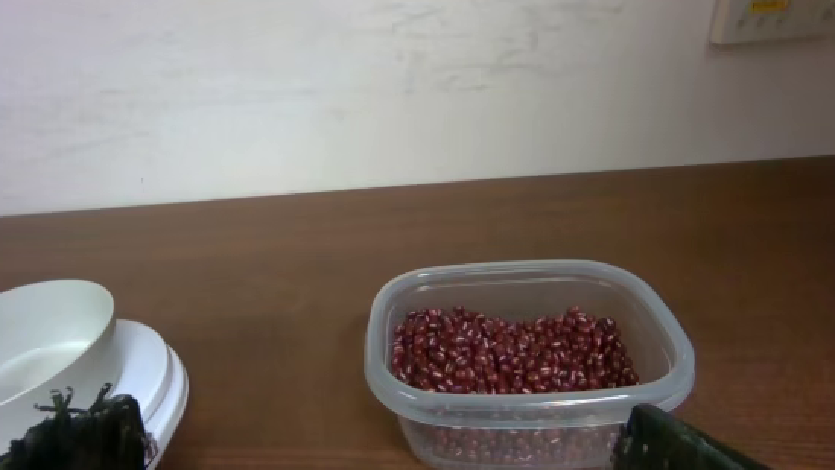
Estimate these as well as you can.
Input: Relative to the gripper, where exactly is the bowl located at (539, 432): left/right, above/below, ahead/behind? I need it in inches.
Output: right by 2.8 inches; down by 4.2 inches; forward by 4.1 inches
